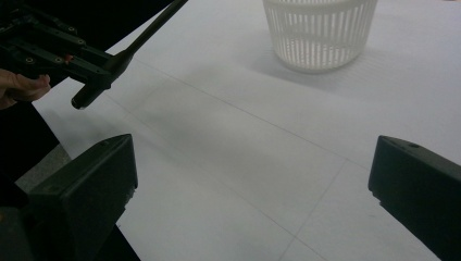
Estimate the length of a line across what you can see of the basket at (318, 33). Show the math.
Actual span: about 11.8 cm
Edges: (271, 36), (368, 36)
Apparent span = 368 - 271 = 97 px
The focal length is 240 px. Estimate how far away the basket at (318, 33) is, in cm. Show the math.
Distance from the camera = focal length * actual span / apparent span = 240 * 11.8 / 97 = 29.2 cm
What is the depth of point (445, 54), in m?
0.276
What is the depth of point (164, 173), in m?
0.287
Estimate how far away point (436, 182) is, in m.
0.067
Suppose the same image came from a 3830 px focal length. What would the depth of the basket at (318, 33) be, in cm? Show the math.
Distance from the camera = focal length * actual span / apparent span = 3830 * 11.8 / 97 = 465.9 cm
